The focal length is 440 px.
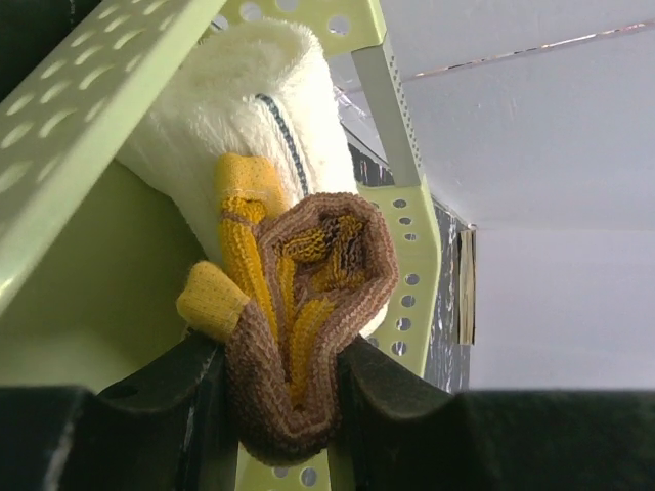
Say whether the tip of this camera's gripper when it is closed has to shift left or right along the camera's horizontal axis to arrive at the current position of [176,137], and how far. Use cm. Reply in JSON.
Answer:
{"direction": "left", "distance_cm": 2.2}

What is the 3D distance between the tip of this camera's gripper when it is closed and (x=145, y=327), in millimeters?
56

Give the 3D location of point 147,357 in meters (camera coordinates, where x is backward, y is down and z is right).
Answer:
(-0.162, 0.043, -0.069)

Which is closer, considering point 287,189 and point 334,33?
point 287,189

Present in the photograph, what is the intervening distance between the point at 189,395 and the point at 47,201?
3.6 centimetres

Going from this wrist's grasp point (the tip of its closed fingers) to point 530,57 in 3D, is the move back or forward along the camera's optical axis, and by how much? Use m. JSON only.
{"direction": "forward", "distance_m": 0.133}

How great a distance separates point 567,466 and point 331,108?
0.12m

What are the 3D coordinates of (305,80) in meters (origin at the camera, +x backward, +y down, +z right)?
(-0.120, -0.045, -0.006)

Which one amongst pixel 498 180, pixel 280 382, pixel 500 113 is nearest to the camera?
pixel 280 382

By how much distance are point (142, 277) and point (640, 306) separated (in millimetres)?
1005

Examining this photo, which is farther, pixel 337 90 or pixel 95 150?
pixel 337 90

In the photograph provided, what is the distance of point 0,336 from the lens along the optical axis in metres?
0.12

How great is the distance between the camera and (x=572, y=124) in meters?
0.39

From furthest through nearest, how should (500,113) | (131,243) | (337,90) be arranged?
(500,113) > (337,90) > (131,243)

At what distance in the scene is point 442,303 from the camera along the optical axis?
0.69 m

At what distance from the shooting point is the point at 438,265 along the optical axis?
0.849 ft

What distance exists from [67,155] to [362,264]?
75mm

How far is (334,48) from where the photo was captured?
16.7cm

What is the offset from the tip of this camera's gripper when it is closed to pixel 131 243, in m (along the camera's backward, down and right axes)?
(-0.006, -0.021, -0.055)

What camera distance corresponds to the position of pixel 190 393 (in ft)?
0.22

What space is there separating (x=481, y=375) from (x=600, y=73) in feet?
2.70

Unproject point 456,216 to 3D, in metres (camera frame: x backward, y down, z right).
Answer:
(-0.801, -0.051, 0.225)

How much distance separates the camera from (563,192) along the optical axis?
0.65 m

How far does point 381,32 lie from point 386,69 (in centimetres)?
1.6

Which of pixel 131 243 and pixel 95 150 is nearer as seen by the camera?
pixel 95 150

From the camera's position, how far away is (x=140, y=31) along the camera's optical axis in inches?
3.37

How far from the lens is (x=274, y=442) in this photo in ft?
0.29
